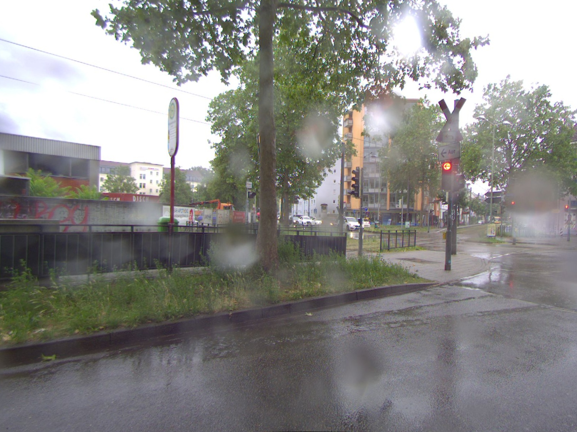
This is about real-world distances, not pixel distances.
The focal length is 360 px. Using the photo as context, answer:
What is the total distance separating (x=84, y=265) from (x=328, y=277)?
427 cm

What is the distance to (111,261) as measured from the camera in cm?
687

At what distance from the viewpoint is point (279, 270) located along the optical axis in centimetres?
691

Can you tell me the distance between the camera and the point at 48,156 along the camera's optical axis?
23.5 meters

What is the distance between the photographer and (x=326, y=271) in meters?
8.02

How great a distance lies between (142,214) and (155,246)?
1271cm

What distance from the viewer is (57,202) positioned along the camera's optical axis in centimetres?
1552

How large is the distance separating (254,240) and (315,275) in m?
1.40

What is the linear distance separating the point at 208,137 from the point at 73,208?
12.5m

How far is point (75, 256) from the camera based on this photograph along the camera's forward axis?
254 inches

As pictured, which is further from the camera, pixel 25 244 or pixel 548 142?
pixel 548 142

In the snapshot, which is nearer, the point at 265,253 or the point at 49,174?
the point at 265,253

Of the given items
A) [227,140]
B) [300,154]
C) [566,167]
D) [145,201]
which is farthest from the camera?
[566,167]

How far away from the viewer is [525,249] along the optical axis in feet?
51.7

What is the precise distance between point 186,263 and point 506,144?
40324 mm

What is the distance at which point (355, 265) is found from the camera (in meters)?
8.93

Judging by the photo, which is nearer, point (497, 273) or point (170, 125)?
point (170, 125)

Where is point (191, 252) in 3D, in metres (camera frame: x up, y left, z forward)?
(-0.77, 2.08, 7.80)

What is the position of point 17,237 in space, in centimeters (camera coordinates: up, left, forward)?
(-34, 432, 598)

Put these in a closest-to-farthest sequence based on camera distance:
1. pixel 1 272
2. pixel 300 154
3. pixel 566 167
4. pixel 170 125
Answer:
pixel 1 272
pixel 170 125
pixel 300 154
pixel 566 167

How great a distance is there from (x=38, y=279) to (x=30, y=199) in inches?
416

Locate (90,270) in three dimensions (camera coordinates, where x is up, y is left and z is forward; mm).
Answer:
(-811, 3044, 5706)

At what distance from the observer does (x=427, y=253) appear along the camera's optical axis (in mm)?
14380
